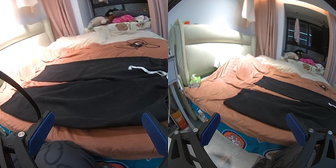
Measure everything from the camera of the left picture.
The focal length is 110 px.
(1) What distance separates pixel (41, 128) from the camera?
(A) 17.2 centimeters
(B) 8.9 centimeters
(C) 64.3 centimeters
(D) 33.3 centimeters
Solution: B
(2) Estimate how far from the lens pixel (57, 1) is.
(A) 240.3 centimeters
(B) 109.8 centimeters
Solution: B
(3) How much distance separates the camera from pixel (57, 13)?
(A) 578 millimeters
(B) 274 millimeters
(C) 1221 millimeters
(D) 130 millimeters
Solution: C
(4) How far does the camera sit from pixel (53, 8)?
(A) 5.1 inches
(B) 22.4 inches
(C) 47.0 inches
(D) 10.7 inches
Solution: C
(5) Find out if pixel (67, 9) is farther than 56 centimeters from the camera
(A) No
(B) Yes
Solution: B
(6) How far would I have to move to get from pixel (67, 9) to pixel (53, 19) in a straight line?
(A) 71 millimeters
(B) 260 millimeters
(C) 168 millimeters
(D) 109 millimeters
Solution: B
